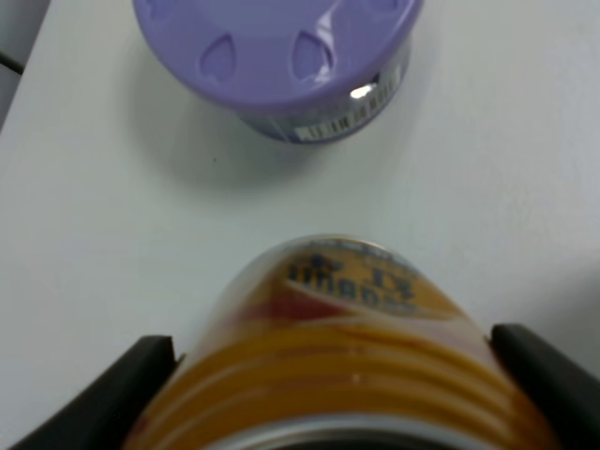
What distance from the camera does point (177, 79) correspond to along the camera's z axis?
0.434 feet

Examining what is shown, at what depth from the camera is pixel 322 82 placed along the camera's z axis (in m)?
0.127

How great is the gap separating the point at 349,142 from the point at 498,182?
4.5 cm

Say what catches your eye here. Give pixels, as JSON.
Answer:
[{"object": "can", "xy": [337, 348]}]

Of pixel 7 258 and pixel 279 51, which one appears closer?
pixel 279 51

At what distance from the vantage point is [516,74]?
0.168 meters

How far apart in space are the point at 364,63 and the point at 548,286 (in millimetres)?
81

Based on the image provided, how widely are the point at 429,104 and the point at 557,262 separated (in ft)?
0.191

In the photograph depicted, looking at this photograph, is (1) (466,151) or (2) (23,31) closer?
(1) (466,151)

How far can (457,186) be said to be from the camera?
0.166 metres

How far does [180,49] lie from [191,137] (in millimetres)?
55

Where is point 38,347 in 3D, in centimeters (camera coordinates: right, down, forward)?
(-8.5, 3.8, 18.4)

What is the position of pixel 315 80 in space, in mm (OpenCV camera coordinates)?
(2, -33, 127)

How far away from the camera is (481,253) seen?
0.531ft

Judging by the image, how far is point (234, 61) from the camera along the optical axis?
0.129 m

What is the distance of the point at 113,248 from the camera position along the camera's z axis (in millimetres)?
184

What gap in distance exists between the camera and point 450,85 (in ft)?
0.560
